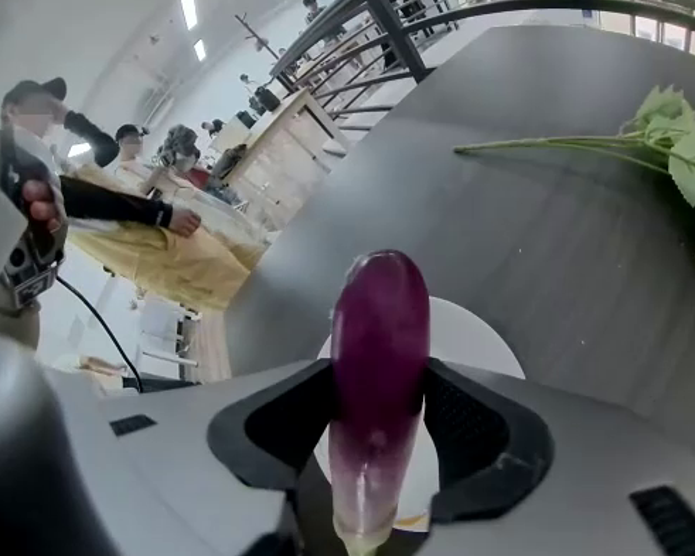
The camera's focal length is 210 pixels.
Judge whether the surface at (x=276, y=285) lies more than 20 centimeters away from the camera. Yes
